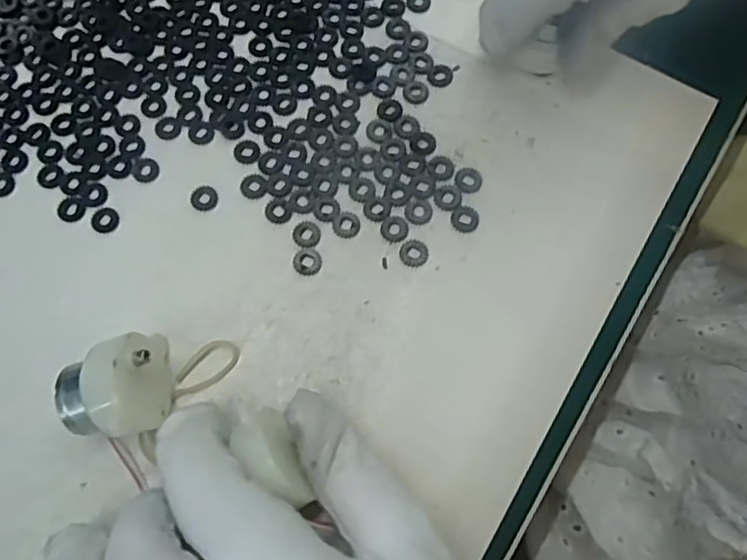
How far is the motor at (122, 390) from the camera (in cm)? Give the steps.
Opposite edges: (54, 387), (174, 387)
True size ≈ 4.0 cm
Apparent size = 174 - 54 = 120 px
Focal length ≈ 620 px
Depth = focal length × true size / apparent size = 620 × 4.0 / 120 = 20.7 cm
